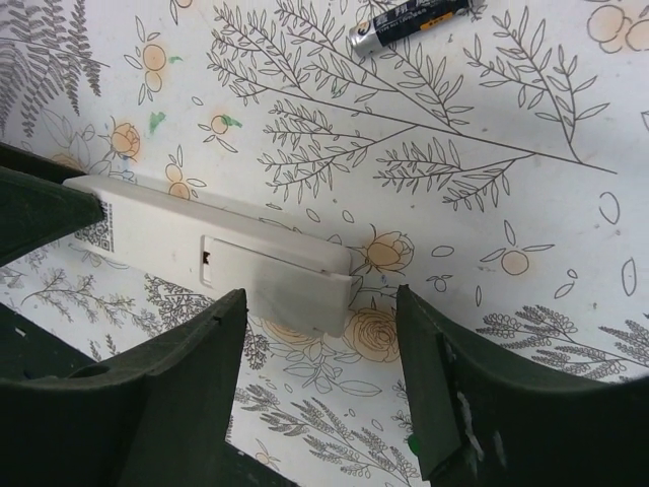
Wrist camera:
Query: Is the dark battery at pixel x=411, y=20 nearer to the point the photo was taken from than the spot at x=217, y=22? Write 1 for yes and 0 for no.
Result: 1
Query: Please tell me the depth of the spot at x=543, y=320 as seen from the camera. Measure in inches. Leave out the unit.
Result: 5.7
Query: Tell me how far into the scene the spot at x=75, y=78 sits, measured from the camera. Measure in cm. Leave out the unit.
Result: 19.6
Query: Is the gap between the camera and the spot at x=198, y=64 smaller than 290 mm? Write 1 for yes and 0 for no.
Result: 1
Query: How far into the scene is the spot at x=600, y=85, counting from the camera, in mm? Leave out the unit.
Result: 118
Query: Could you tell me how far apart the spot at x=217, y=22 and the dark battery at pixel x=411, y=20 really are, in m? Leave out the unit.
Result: 0.081
